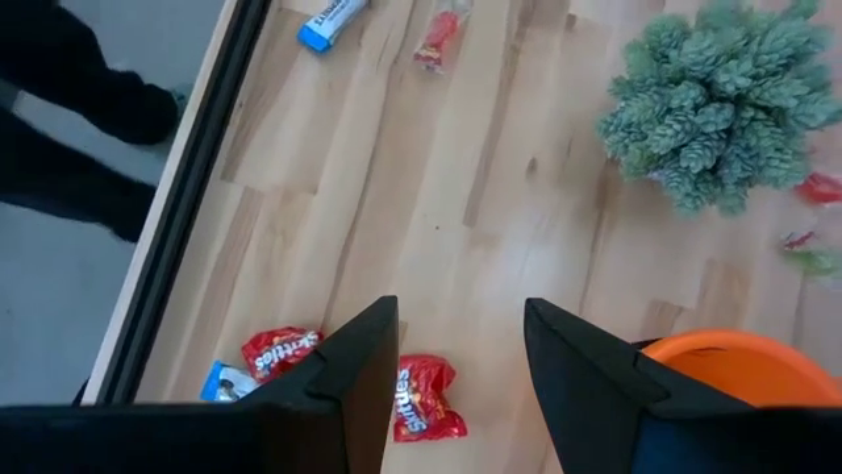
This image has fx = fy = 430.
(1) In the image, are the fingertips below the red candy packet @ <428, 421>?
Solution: No.
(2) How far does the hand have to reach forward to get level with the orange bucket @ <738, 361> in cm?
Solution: To be level with the orange bucket, the gripper must still advance 13.2 cm.
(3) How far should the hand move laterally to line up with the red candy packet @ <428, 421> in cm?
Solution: The left-right offset of the red candy packet @ <428, 421> with respect to the end effector is 0.8 cm left.
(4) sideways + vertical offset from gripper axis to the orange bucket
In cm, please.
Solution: Lining the jaws up with the orange bucket requires a translation of 19.1 cm right and 11.0 cm down.
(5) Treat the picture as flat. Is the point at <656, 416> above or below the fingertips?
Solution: The point at <656, 416> appears below the fingertips in the picture.
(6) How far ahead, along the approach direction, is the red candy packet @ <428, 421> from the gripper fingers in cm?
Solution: The fingertips would come level with the red candy packet @ <428, 421> after a forward move of 17.3 cm.
